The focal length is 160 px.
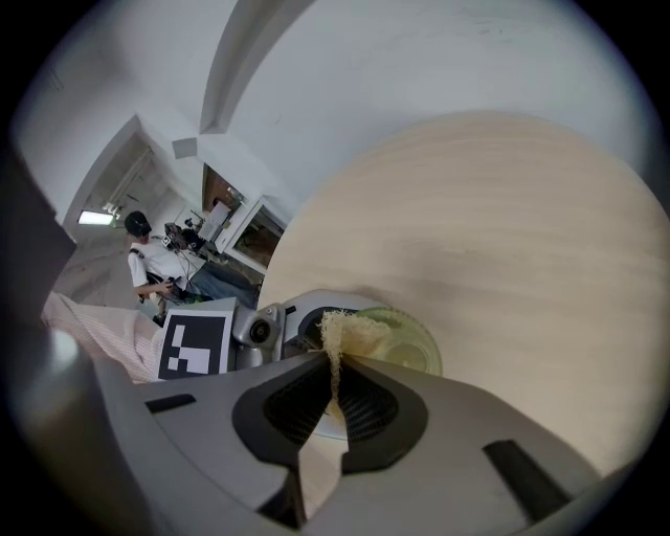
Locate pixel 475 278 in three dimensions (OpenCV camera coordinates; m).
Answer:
(0.160, 0.012, 0.147)

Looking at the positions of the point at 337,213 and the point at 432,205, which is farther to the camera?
the point at 337,213

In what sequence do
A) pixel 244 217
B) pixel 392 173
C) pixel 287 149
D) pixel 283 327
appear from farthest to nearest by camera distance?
1. pixel 244 217
2. pixel 287 149
3. pixel 392 173
4. pixel 283 327

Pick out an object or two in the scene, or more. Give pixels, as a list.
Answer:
- yellowish mesh scrubber (351, 333)
- cup (409, 352)

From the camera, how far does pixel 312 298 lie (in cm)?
14.6

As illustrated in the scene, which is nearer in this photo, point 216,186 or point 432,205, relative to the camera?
point 432,205

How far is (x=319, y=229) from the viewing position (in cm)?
36.7

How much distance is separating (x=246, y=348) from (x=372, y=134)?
2.593 feet

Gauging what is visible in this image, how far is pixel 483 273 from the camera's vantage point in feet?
0.471

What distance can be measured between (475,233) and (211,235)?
2.814 metres

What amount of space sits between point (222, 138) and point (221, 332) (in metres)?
1.501

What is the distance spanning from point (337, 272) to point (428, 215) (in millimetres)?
176

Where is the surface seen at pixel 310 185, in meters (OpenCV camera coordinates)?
(-0.188, -0.605, 1.066)

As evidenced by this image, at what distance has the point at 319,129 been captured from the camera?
613 millimetres

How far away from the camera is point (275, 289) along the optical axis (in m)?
0.355

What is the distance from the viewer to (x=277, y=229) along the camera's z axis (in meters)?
1.824

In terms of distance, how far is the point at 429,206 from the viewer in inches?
8.88

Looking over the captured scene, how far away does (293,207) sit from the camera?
1.403 meters
